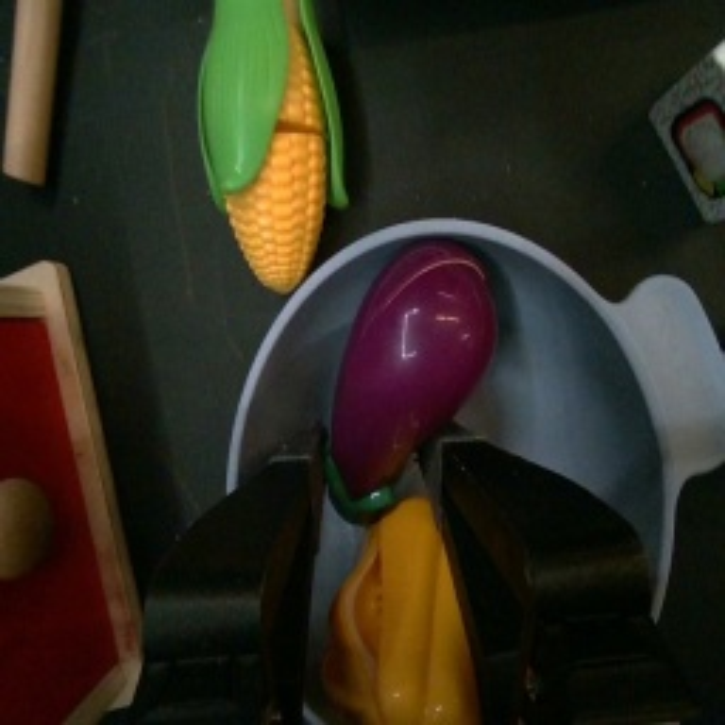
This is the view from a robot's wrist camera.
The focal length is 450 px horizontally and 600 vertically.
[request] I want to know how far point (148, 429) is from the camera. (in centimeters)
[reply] 19.6 centimeters
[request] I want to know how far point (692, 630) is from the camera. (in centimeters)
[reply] 16.6 centimeters
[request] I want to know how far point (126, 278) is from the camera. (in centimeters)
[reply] 19.3 centimeters
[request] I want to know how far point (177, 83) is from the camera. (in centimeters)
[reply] 18.2 centimeters
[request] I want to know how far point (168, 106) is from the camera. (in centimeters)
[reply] 18.4 centimeters
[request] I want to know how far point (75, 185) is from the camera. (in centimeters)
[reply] 19.4 centimeters
